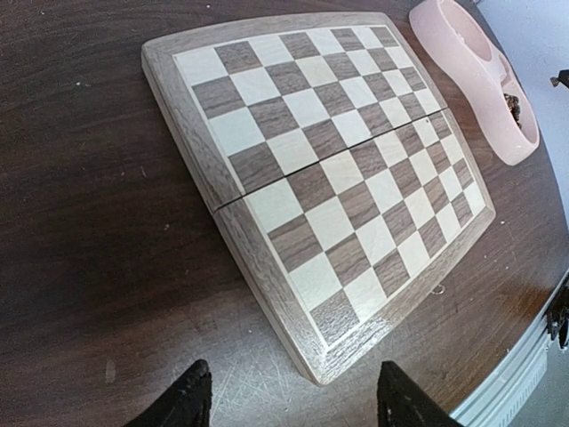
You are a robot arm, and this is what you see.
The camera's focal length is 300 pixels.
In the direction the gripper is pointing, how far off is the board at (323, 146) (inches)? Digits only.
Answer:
6.4
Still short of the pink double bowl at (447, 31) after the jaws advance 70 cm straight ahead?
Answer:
No.
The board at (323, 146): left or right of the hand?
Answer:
right
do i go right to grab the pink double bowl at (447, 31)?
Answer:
Yes.
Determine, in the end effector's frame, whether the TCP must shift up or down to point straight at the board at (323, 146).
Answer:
up
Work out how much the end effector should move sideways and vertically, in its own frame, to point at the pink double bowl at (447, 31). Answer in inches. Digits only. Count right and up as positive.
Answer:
[8.3, 7.7]
